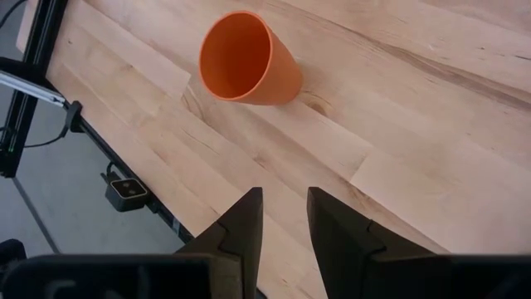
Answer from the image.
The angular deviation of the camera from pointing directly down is 28°.
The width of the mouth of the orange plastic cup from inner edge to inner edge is 7 cm.
